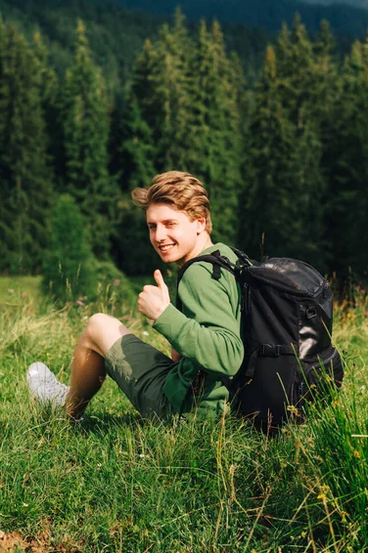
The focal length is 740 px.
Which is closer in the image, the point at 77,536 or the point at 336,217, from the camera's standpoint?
the point at 77,536

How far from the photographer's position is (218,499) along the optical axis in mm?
2878

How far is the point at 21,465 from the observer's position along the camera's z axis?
10.2 feet

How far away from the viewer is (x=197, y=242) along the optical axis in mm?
3433

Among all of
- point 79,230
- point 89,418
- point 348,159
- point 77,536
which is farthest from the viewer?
point 348,159

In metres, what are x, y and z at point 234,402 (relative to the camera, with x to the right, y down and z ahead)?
(0.22, 0.55, 3.24)

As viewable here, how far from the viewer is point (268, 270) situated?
3.00m

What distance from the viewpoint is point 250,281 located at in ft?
9.93

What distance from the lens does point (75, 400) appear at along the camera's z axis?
12.2 ft

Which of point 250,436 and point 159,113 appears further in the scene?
point 159,113

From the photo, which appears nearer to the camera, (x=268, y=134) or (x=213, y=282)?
(x=213, y=282)

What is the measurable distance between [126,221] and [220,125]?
7.46 m

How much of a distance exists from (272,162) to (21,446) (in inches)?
1353

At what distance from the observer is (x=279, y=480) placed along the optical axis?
9.36 ft

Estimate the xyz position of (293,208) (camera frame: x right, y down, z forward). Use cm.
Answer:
(518, -323, 3494)

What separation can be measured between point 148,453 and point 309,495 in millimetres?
805

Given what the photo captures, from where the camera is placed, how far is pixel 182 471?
3.07m

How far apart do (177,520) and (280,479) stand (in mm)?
427

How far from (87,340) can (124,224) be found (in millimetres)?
38347

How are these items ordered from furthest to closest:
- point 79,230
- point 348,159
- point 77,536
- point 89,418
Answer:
point 348,159, point 79,230, point 89,418, point 77,536

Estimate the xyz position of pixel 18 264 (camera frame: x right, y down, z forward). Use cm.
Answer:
(-166, -12, 734)

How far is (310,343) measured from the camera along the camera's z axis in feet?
9.90

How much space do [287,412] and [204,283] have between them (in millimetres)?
642
